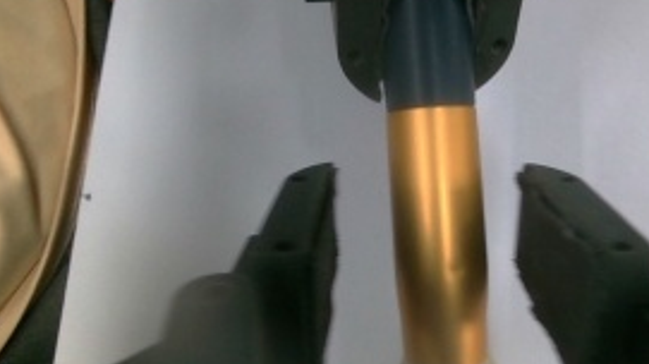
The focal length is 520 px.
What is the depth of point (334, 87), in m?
0.16
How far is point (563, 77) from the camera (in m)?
0.16
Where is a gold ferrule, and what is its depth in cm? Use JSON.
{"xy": [434, 132], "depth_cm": 8.3}
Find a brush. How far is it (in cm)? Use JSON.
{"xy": [444, 334], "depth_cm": 8.7}
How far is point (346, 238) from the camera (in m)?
0.16
